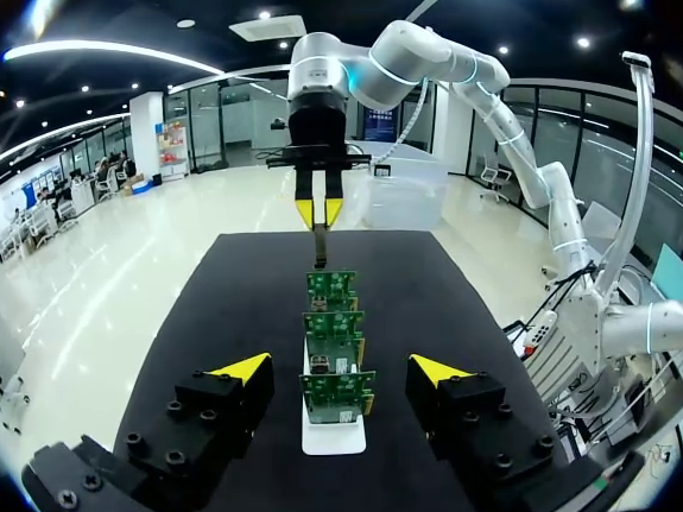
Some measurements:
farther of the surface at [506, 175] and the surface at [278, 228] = surface at [506, 175]
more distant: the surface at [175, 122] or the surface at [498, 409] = surface at [175, 122]
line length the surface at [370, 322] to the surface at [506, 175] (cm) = 504
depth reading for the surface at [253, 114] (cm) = 468
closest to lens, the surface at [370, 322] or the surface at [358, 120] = surface at [370, 322]
